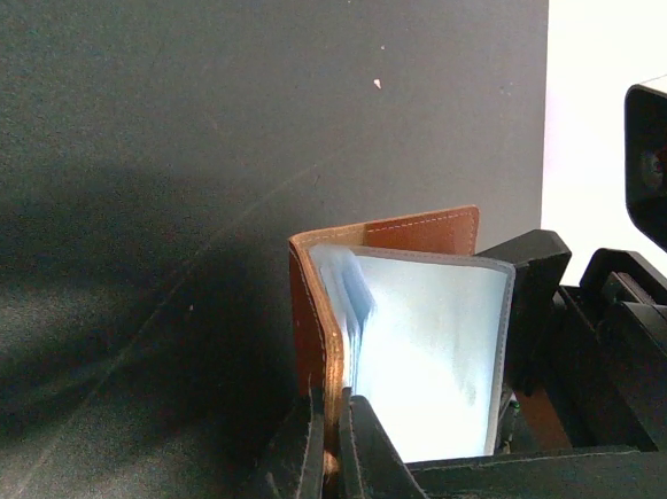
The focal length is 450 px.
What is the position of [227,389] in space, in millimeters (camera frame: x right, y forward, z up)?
(-32, 136, -43)

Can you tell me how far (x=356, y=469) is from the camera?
0.06 metres

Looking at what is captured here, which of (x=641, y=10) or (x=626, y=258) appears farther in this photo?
(x=641, y=10)

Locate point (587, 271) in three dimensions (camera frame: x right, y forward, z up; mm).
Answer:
(94, 167, -8)

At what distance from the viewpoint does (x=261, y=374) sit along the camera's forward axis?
0.486 feet

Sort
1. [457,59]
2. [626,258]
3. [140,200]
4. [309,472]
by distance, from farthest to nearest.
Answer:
1. [457,59]
2. [626,258]
3. [140,200]
4. [309,472]

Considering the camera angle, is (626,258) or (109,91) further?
(626,258)

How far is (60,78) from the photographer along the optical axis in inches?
3.61

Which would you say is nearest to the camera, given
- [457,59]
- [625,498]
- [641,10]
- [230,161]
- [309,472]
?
[309,472]

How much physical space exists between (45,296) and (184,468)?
0.06 meters

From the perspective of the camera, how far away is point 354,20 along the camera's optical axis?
18.8cm

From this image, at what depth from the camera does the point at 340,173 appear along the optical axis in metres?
0.18

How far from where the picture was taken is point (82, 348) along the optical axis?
9.7cm

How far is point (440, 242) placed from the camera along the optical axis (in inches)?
6.44

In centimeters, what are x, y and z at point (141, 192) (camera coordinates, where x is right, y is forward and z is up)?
(-4.7, 10.9, 1.4)

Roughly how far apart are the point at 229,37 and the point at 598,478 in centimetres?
14.2

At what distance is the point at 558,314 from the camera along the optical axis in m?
0.17

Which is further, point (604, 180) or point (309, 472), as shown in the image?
point (604, 180)

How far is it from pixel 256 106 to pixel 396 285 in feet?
0.23

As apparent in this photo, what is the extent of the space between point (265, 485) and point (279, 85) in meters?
0.13

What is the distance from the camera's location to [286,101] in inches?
6.04

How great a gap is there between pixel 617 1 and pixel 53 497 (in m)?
0.78

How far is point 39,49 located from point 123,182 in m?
0.03
